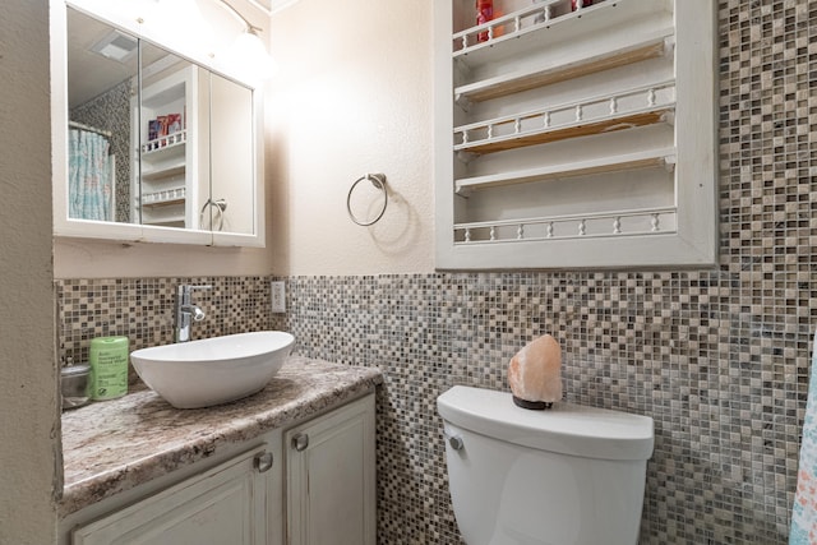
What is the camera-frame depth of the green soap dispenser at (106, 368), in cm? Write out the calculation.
Edges: (109, 336), (109, 399)
Physical span parallel to the image plane ≈ 17.6 cm
Span in pixels = 399 − 336 = 63 px
Focal length ≈ 350 px
Distance = focal length × physical span / span in pixels = 350 × 17.6 / 63 = 97.8 cm
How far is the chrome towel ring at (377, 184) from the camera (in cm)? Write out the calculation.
Edges: (367, 173), (367, 227)
Physical span parallel to the image plane ≈ 20.0 cm
Span in pixels = 227 − 173 = 54 px
Distance = focal length × physical span / span in pixels = 350 × 20.0 / 54 = 129.6 cm
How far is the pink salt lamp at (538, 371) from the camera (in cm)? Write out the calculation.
Edges: (541, 335), (541, 409)
Physical span parallel to the image plane ≈ 18.9 cm
Span in pixels = 409 − 335 = 74 px
Distance = focal length × physical span / span in pixels = 350 × 18.9 / 74 = 89.4 cm
